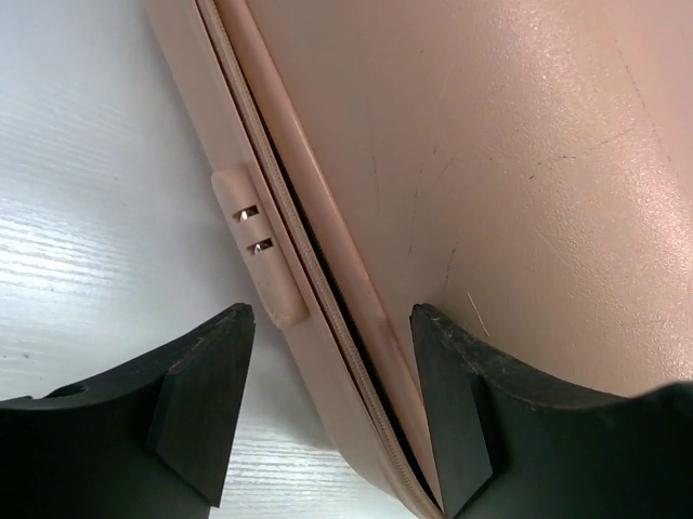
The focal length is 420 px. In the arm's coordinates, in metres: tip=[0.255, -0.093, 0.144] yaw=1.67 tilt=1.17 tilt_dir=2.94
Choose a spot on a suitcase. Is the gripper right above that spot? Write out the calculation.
Suitcase: at (478, 159)
Where the gripper would land: (275, 314)
Error right in the picture: about 0.016 m
Error up in the picture: about 0.039 m
Picture right, in the arm's axes = (cos(yaw), sin(yaw)) = (cos(1.67), sin(1.67)) = (-0.099, 0.995)
Picture up, in the arm's axes = (-sin(yaw), cos(yaw)) = (-0.995, -0.099)
Move = error right * picture right + error up * picture up = 0.016 * (-0.099, 0.995) + 0.039 * (-0.995, -0.099) = (-0.040, 0.012) m
New position = tip + move = (0.255, -0.093) + (-0.040, 0.012) = (0.215, -0.081) m
Distance to move = sqrt((-0.040)^2 + 0.012^2) = 0.042 m
Lined up (within 0.02 m)? 0.042 >= 0.02, so no
